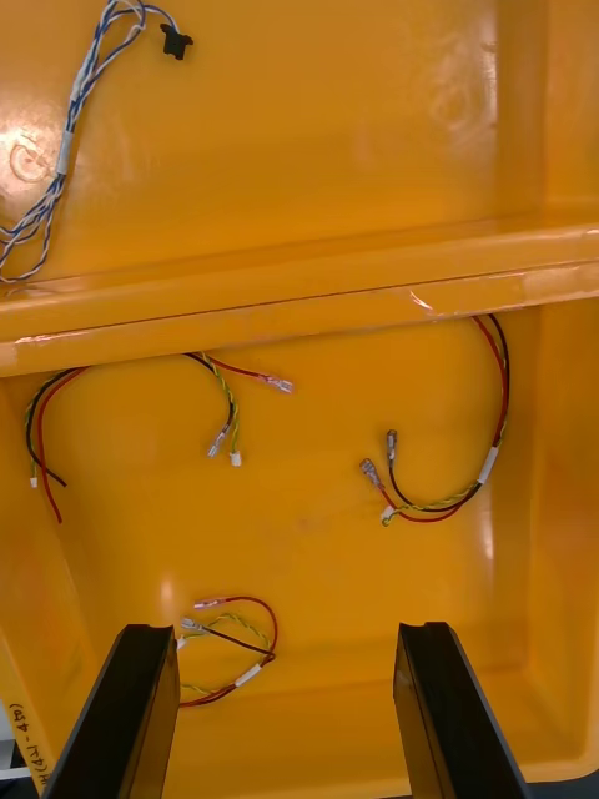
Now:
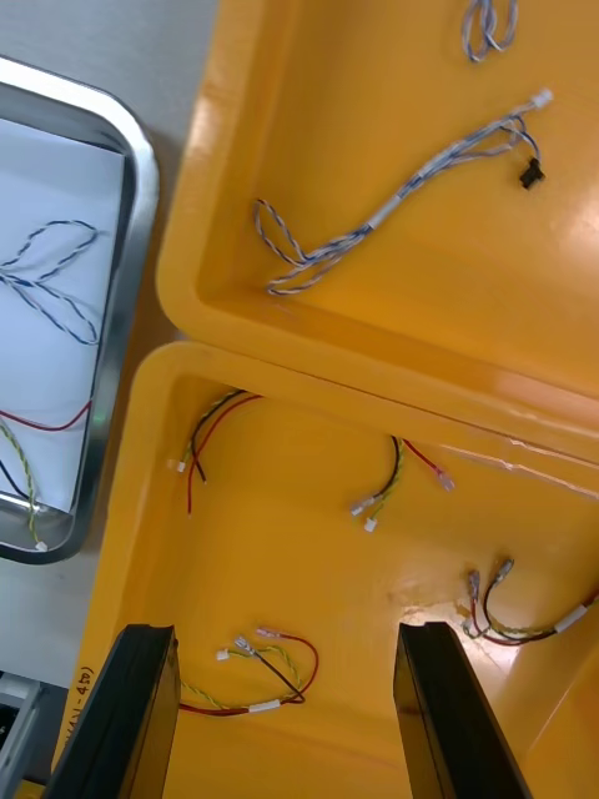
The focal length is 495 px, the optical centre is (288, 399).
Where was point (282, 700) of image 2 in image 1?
[261, 663]
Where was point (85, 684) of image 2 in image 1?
[22, 720]
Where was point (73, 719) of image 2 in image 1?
[32, 758]
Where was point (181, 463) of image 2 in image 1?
[32, 479]
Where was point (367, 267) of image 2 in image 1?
[84, 213]
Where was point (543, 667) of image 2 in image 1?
[494, 525]
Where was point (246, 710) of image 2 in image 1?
[234, 686]
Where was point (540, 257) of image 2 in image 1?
[238, 119]
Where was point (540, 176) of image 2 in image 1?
[187, 40]
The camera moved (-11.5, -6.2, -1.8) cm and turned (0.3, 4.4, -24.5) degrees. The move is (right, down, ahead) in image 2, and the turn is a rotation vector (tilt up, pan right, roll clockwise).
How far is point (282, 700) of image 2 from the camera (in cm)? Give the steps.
Same point in image 1: (261, 663)
Lens distortion: small
Corrected for the turn = (261, 663) rotated by (-0.3, -4.4, 24.5) degrees = (114, 627)
Shift in x = 114 - 282 = -168 px
Pixels from centre = 114 - 288 = -174 px
Depth = (focal length × move right - pixels from centre × move ahead) / shift = (495 × (-11.5) - (-174) × (-1.8)) / (-168) = (-5692.5 - 313.2) / (-168) = -6005.7 / (-168) = 35.7 cm
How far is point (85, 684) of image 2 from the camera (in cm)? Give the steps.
Same point in image 1: (22, 720)
Lens distortion: small
Corrected for the turn = (22, 720) rotated by (-0.3, -4.4, 24.5) degrees = (-148, 586)
Shift in x = -148 - 85 = -233 px
Pixels from centre = -148 - 288 = -436 px
Depth = (focal length × move right - pixels from centre × move ahead) / shift = (495 × (-11.5) - (-436) × (-1.8)) / (-233) = (-5692.5 - 784.8) / (-233) = -6477.3 / (-233) = 27.8 cm
